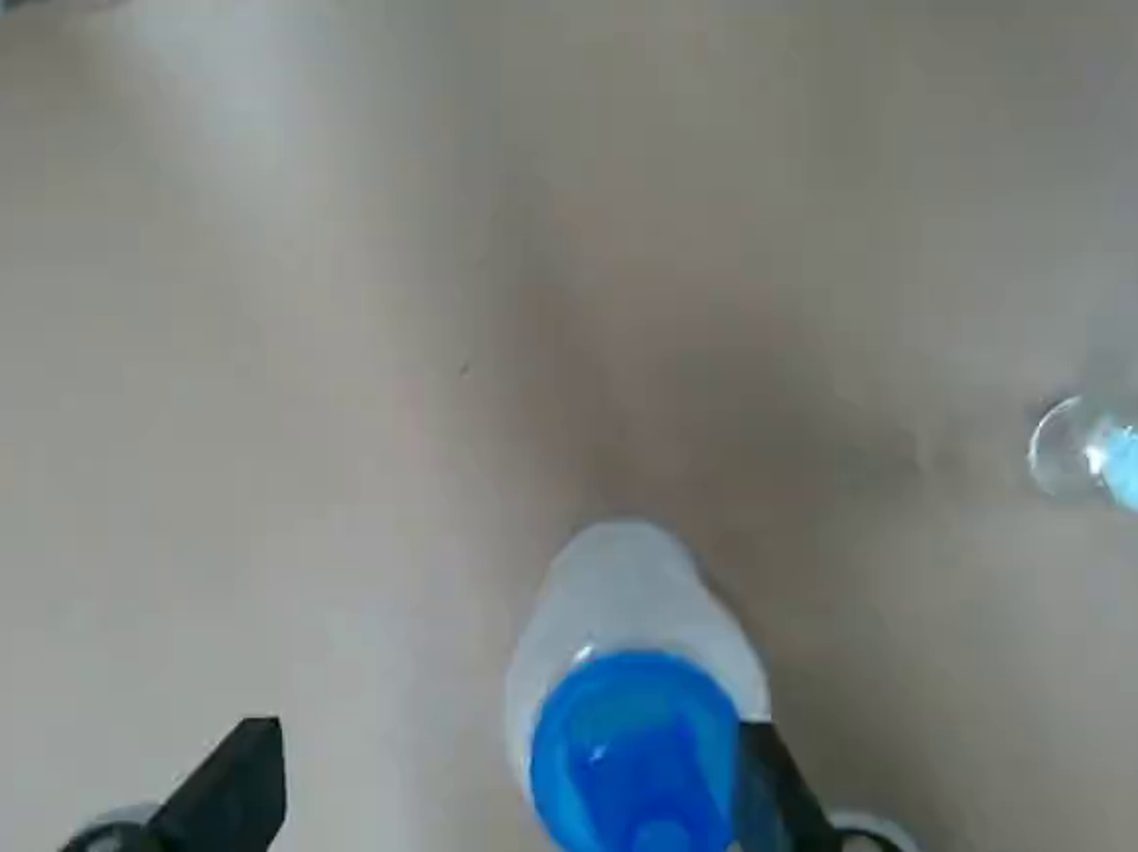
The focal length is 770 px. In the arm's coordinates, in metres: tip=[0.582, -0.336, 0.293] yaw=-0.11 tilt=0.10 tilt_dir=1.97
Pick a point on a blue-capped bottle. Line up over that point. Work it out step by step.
Blue-capped bottle: at (636, 675)
Where the gripper would land: (548, 628)
Gap right in the picture ≈ 0.026 m
Gap up in the picture ≈ 0.000 m
Picture right, in the arm's axes = (cos(yaw), sin(yaw)) = (cos(-0.11), sin(-0.11)) = (0.994, -0.110)
Picture up, in the arm's axes = (-sin(yaw), cos(yaw)) = (0.110, 0.994)
Move = gap right · picture right + gap up · picture up = 0.026 · (0.994, -0.110) + 0.000 · (0.110, 0.994) = (0.026, -0.003) m
New position = tip + move = (0.582, -0.336) + (0.026, -0.003) = (0.608, -0.339) m
Length of the move = √(0.026² + (-0.003)²) = 0.026 m
Lined up already (within 0.02 m)? 0.026 ≥ 0.02, so no
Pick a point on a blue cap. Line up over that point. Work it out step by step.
Blue cap: at (636, 738)
Where the gripper would land: (548, 628)
Gap right in the picture ≈ 0.026 m
Gap up in the picture ≈ -0.013 m
Picture right, in the arm's axes = (cos(yaw), sin(yaw)) = (cos(-0.11), sin(-0.11)) = (0.994, -0.110)
Picture up, in the arm's axes = (-sin(yaw), cos(yaw)) = (0.110, 0.994)
Move = gap right · picture right + gap up · picture up = 0.026 · (0.994, -0.110) + (-0.013) · (0.110, 0.994) = (0.024, -0.016) m
New position = tip + move = (0.582, -0.336) + (0.024, -0.016) = (0.606, -0.352) m
Length of the move = √(0.024² + (-0.016)²) = 0.029 m
Lined up already (within 0.02 m)? 0.029 ≥ 0.02, so no
